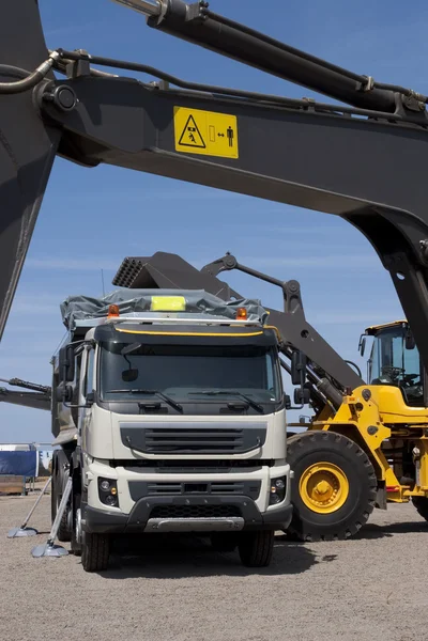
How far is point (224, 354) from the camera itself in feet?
34.7

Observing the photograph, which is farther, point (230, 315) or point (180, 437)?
point (230, 315)

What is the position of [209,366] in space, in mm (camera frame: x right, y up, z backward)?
(-53, -511, -10500)

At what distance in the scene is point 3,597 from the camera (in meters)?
9.05

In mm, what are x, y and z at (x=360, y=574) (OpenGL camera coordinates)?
(1574, -2738, -10297)

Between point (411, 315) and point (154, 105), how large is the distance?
3.23 meters

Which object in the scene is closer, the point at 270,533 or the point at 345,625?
the point at 345,625

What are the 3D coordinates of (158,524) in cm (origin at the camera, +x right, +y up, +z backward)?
(-57, -211, -988)

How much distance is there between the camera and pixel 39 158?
726 cm

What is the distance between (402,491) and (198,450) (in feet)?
17.3

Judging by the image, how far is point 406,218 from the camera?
369 inches

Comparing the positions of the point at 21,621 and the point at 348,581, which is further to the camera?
the point at 348,581

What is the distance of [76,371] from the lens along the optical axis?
11344 mm

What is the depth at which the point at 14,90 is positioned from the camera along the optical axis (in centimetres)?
714

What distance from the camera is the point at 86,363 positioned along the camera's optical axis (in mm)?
10750

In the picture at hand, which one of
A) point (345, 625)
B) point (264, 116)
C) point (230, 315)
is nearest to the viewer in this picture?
point (345, 625)

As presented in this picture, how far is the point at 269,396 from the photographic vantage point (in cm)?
1047

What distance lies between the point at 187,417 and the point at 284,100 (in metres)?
3.39

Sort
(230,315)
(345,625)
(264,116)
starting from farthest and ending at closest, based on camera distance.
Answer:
(230,315)
(264,116)
(345,625)

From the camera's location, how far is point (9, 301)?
22.2 feet

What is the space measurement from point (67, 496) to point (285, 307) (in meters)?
5.89

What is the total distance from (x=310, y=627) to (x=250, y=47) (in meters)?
5.05

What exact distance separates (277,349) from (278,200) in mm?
2056
